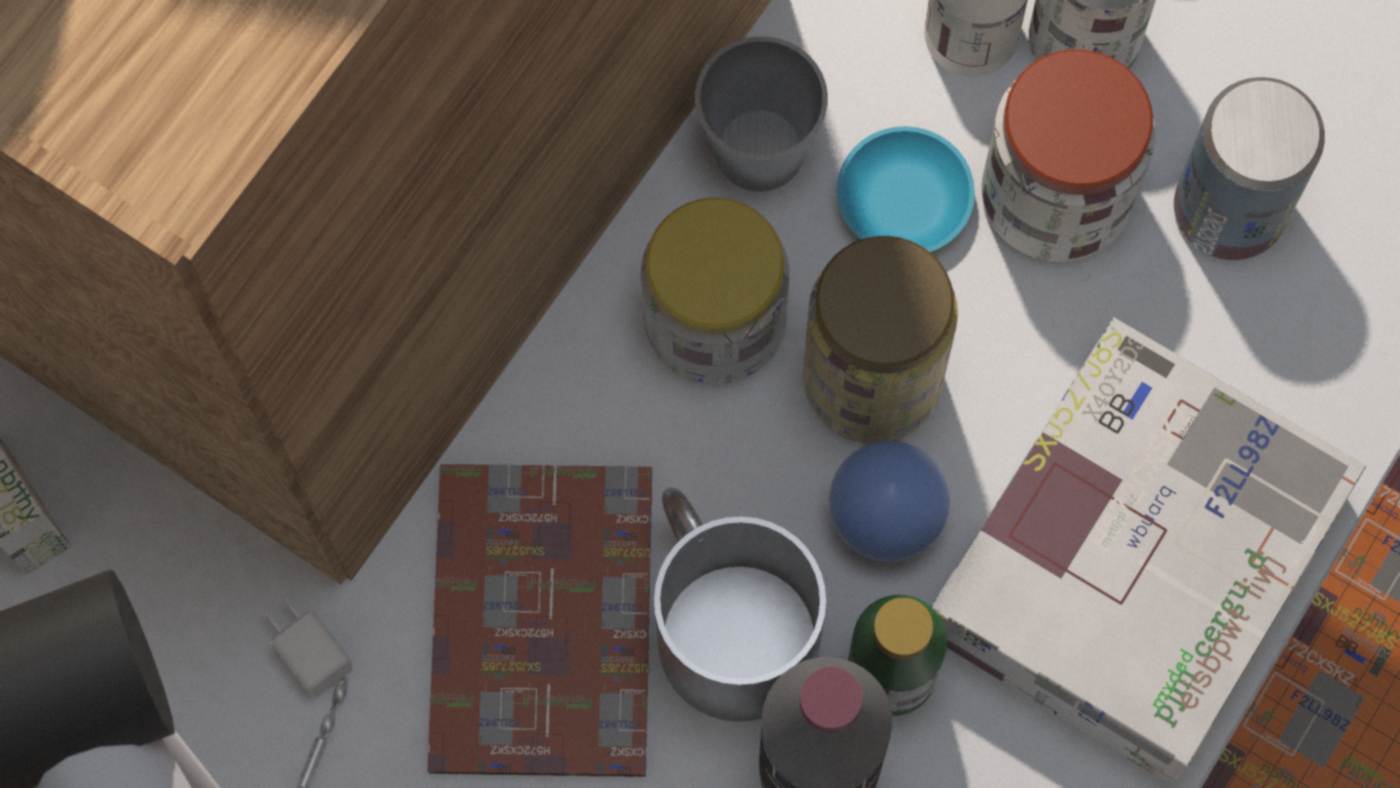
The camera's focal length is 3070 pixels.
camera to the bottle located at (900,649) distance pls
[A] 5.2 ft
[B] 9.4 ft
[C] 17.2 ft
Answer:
A
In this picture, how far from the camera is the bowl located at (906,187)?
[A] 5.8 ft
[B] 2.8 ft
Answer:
A
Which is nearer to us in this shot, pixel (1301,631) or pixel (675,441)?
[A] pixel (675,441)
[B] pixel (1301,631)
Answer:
A
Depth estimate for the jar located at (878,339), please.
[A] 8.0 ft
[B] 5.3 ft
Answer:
B
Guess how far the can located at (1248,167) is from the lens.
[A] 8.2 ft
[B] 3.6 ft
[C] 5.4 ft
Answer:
C
